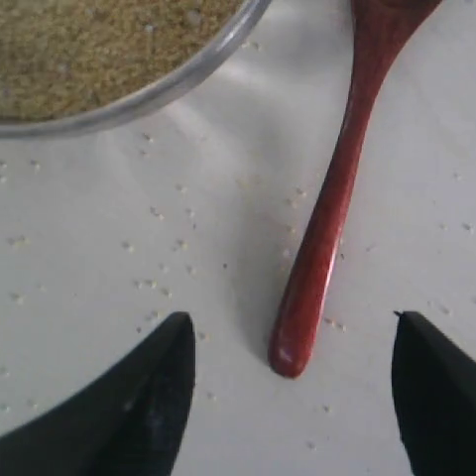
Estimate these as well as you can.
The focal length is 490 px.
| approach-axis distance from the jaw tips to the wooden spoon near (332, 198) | 6 cm |
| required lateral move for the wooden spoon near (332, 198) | Right |
